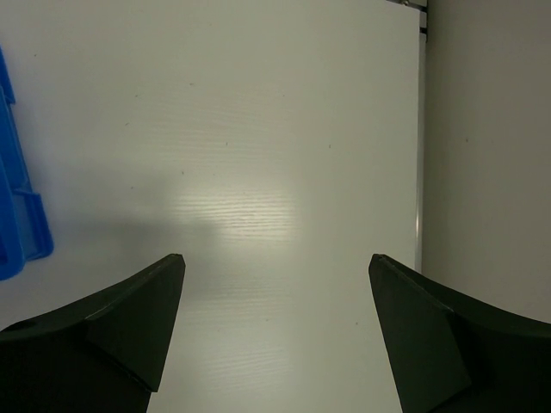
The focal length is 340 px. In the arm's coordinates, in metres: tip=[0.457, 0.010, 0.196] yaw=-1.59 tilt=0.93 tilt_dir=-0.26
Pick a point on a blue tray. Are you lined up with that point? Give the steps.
Blue tray: at (20, 236)
Where the gripper would land if it went straight down: (213, 239)
Error right in the picture ≈ -0.139 m
Error up in the picture ≈ 0.007 m
Picture right, in the arm's axes = (cos(yaw), sin(yaw)) = (cos(-1.59), sin(-1.59)) = (-0.019, -1.000)
Picture up, in the arm's axes = (-sin(yaw), cos(yaw)) = (1.000, -0.019)
Move = error right × picture right + error up × picture up = -0.139 × (-0.019, -1.000) + 0.007 × (1.000, -0.019) = (0.010, 0.139) m
New position = tip + move = (0.457, 0.010) + (0.010, 0.139) = (0.467, 0.149) m
Distance to move = √(0.010² + 0.139²) = 0.139 m
Lined up (within 0.02 m)? 0.139 ≥ 0.02, so no
